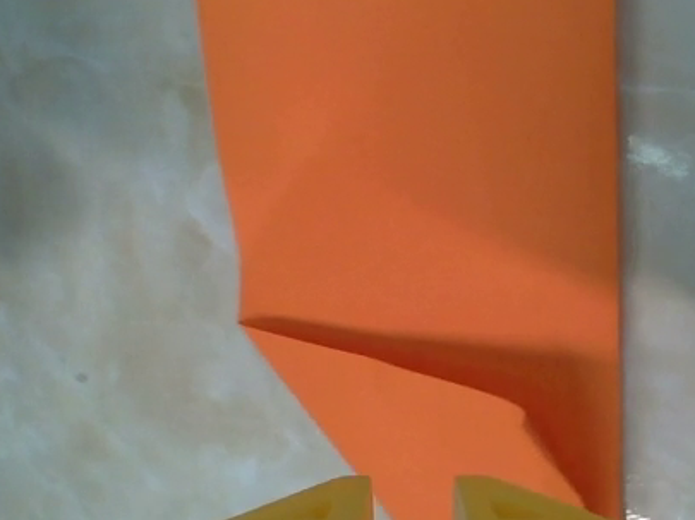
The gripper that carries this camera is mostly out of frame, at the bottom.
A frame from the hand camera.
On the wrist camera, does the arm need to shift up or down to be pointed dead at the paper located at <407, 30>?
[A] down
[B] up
B
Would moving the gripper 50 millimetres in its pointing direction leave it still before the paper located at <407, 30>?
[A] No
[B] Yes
B
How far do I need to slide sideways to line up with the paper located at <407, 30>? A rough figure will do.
left 1 millimetre
